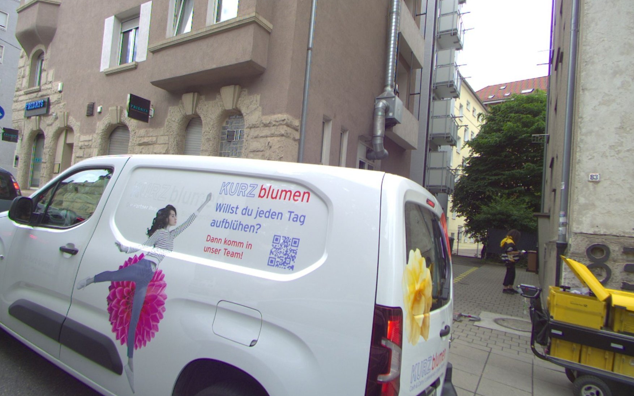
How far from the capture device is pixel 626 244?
462cm

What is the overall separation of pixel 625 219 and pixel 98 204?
5.95 meters

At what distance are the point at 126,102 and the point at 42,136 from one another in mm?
6614

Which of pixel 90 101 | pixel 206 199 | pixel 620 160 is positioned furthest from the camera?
pixel 90 101

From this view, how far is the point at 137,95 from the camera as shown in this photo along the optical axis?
10606 millimetres

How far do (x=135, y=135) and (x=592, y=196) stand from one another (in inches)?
426

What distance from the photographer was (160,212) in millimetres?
2209

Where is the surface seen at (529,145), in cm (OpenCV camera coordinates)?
(1245, -296, 2135)

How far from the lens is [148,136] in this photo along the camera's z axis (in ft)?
33.4

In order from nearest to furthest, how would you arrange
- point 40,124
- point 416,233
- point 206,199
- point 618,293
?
point 416,233
point 206,199
point 618,293
point 40,124

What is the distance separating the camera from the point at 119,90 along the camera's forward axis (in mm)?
11171

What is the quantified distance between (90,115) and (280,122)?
26.7 feet

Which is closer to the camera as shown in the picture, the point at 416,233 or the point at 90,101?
the point at 416,233

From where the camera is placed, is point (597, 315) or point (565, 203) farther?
point (565, 203)

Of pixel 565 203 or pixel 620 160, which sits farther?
pixel 565 203

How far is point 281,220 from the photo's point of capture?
1741mm

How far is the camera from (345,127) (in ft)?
32.7

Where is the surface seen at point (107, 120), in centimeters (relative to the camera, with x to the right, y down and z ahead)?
(-676, -239, 1138)

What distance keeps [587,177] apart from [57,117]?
15830 millimetres

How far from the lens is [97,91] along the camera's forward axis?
38.9ft

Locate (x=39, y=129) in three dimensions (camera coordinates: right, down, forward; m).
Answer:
(-10.96, -2.59, 13.85)

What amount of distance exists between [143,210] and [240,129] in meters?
6.56

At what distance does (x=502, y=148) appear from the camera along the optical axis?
2216 cm
